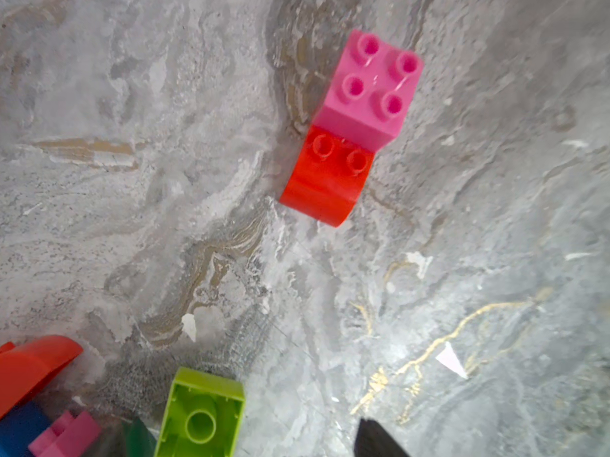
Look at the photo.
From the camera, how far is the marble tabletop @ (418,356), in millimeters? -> Around 178 mm
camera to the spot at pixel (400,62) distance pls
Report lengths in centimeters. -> Around 14.8 cm
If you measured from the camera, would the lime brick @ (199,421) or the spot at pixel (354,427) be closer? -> The lime brick @ (199,421)
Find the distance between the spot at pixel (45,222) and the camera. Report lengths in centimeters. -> Around 14.1 cm
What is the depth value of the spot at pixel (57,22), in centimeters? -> Around 15.0 cm
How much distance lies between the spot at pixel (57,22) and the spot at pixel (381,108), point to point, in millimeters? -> Around 159 mm
